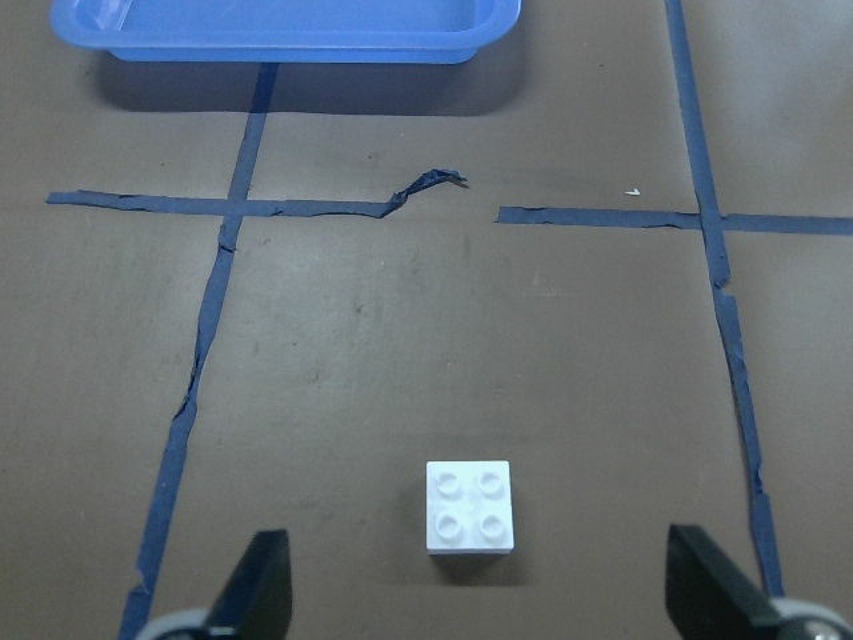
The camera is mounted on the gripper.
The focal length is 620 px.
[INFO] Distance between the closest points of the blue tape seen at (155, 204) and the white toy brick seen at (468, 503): 13.4 centimetres
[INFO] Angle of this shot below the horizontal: 64°
